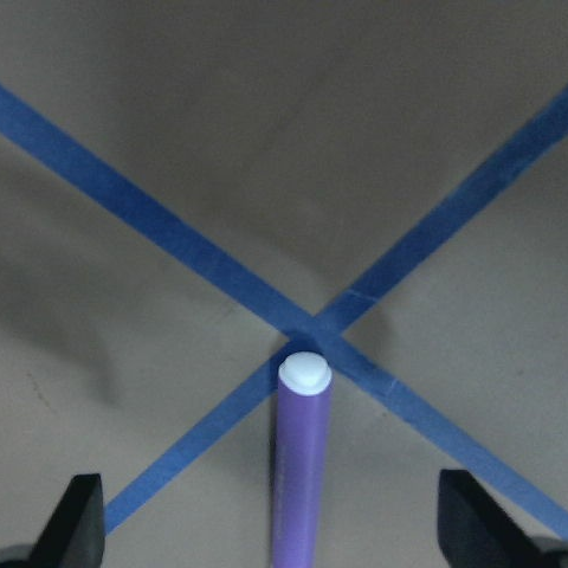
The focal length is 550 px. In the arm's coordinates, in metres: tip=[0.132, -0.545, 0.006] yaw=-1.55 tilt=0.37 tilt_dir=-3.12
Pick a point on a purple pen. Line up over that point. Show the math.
Purple pen: pixel (304, 397)
Where the gripper would land: (262, 429)
Gap right in the picture ≈ 0.011 m
Gap up in the picture ≈ 0.025 m
Picture right, in the arm's axes = (cos(yaw), sin(yaw)) = (cos(-1.55), sin(-1.55)) = (0.021, -1.000)
Picture up, in the arm's axes = (-sin(yaw), cos(yaw)) = (1.000, 0.021)
Move = gap right * picture right + gap up * picture up = 0.011 * (0.021, -1.000) + 0.025 * (1.000, 0.021) = (0.025, -0.010) m
Goal = tip + move = (0.132, -0.545) + (0.025, -0.010) = (0.157, -0.555) m
Length of the move = sqrt(0.025^2 + (-0.010)^2) = 0.027 m
Lined up before moving (within 0.02 m)? 0.027 >= 0.02, so no
